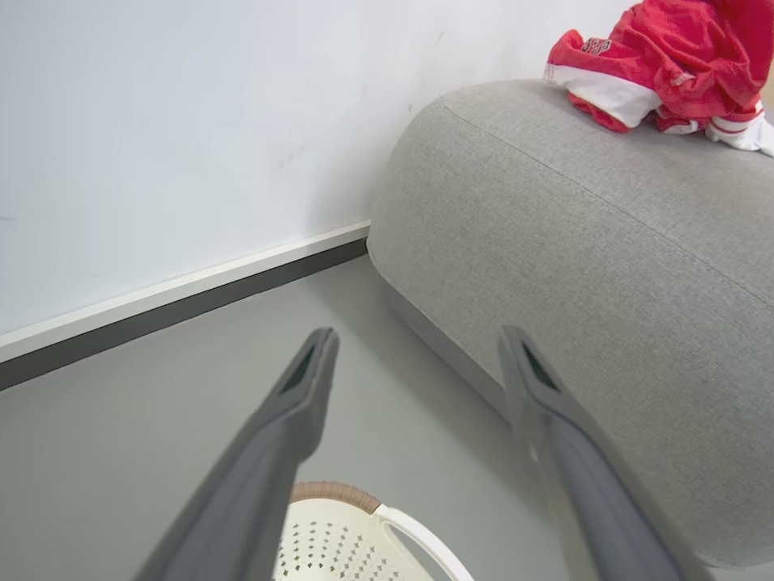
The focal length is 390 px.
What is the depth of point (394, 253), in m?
0.489
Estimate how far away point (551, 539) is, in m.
0.438
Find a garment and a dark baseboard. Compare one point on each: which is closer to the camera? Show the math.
Garment: at (678, 65), depth ≈ 33.5 cm
Dark baseboard: at (140, 321), depth ≈ 48.5 cm
Comparison: 33.5 < 48.5
Answer: garment
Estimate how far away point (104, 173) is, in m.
0.361
